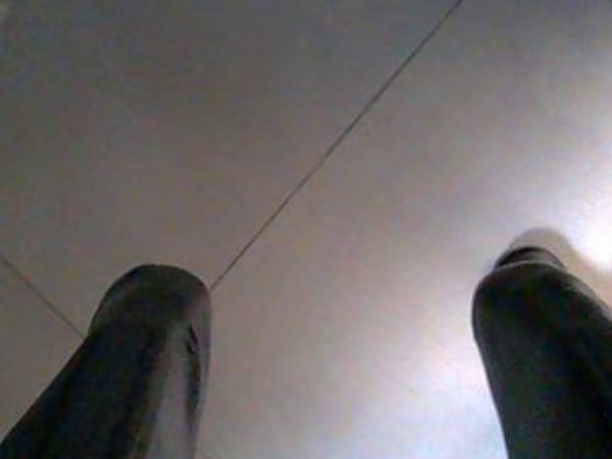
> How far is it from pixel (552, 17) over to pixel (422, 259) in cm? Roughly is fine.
24cm
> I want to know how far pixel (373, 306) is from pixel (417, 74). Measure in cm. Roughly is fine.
21cm
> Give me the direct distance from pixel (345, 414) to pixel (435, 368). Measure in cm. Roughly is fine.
10cm
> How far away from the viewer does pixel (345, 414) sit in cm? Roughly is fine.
63cm
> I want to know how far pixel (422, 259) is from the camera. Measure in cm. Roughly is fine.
61cm
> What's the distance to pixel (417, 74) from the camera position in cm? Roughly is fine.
60cm
